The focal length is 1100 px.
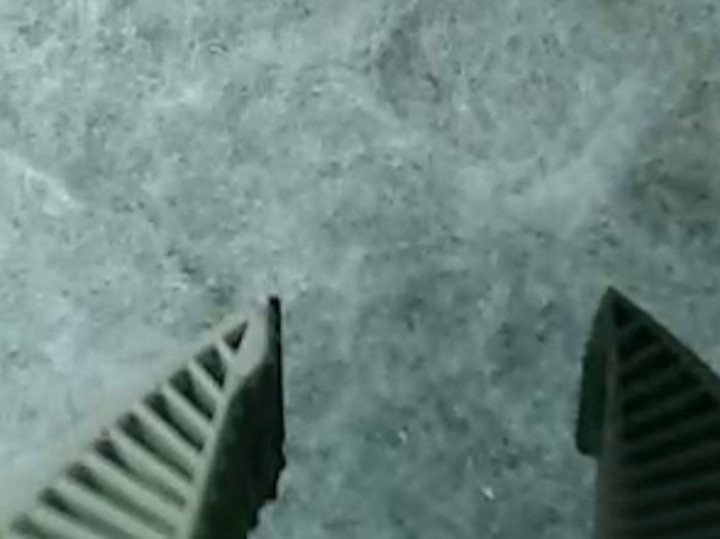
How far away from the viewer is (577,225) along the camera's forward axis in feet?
0.480

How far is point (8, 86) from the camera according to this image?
163 millimetres

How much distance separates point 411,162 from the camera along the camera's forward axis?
0.151 metres

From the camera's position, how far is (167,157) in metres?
0.157

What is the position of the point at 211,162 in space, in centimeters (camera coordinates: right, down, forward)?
(-2.1, -1.5, 15.6)

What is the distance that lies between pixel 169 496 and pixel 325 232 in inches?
2.27

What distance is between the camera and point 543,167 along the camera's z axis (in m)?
0.148

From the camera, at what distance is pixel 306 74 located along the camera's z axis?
156 mm

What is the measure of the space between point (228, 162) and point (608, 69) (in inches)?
2.16

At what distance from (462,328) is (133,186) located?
0.051m

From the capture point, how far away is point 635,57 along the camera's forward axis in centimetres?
14.9

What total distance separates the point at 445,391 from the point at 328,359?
16 millimetres

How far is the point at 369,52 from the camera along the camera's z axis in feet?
0.508

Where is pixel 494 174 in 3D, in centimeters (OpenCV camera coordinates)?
(1.8, -1.3, 14.9)

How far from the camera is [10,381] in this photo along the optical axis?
15.5cm

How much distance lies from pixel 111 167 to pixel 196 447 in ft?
0.203

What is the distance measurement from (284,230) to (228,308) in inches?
0.52

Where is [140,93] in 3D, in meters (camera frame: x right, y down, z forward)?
(-0.032, -0.025, 0.159)
